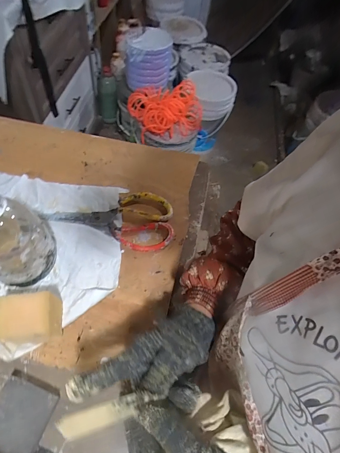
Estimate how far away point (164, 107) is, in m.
1.248
